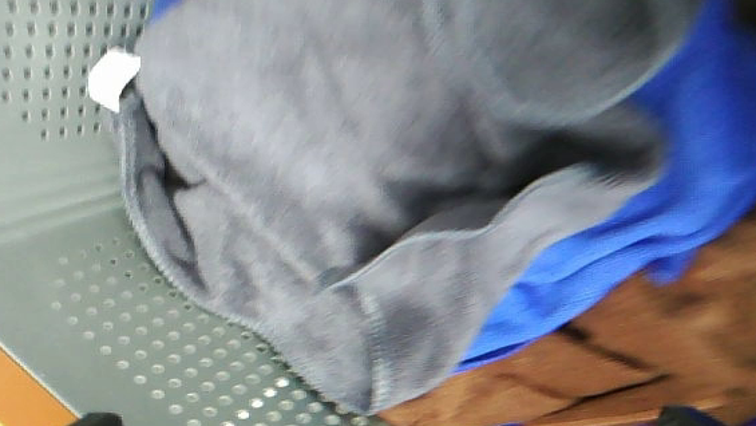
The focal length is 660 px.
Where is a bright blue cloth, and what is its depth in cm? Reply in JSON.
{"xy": [685, 153], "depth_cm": 22.6}
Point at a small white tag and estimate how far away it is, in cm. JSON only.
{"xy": [114, 79], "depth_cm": 30.2}
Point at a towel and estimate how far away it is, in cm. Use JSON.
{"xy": [365, 168], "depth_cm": 26.3}
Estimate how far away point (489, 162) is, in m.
0.244
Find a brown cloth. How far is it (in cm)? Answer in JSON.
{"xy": [658, 340], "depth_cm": 24.8}
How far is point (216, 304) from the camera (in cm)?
32.6
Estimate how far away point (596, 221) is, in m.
0.239
